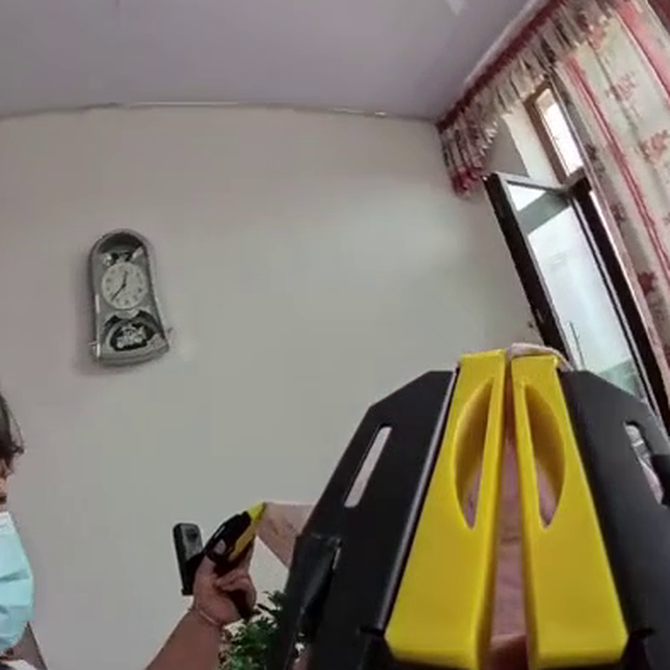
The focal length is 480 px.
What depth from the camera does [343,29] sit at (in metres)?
2.08

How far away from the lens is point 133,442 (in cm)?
175.0

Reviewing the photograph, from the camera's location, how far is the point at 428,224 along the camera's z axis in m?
2.47

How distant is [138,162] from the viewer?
214.2 cm

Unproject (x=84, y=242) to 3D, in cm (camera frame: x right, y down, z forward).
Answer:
(-107.5, -38.2, 195.0)

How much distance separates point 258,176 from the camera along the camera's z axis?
90.13 inches

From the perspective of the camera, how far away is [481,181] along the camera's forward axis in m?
2.53

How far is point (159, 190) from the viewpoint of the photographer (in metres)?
2.13

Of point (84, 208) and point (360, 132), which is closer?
point (84, 208)

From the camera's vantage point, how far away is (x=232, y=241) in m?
2.14

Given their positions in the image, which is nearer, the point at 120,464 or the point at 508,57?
the point at 120,464

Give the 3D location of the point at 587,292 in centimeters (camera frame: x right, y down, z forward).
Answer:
(121.0, -22.2, 210.2)

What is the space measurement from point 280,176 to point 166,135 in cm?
60.3

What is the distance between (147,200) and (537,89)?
6.873 ft

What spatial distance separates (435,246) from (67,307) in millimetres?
1727

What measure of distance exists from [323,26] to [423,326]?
4.943ft

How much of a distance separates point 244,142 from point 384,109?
2.771 feet

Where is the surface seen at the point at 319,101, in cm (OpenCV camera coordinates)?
(-14.0, -125.7, 250.1)

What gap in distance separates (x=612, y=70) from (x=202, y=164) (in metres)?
1.95

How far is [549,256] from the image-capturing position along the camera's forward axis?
2.11 metres

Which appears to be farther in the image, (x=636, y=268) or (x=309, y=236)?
(x=309, y=236)
